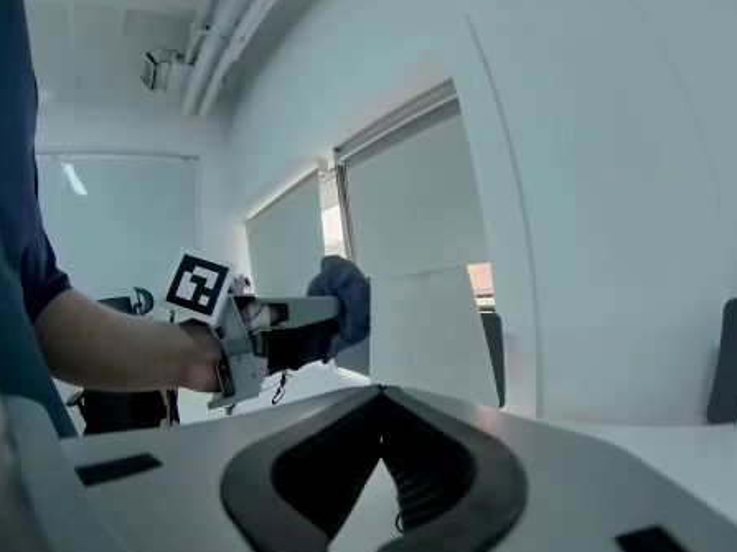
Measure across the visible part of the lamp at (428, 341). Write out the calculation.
True span ~ 12.9 cm
Edge pixels: (369, 349), (484, 334)
Span in pixels = sqrt((484 - 369)**2 + (349 - 334)**2) = 116 px
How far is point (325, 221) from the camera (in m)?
1.300
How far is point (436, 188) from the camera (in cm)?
86.6
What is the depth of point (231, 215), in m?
2.011
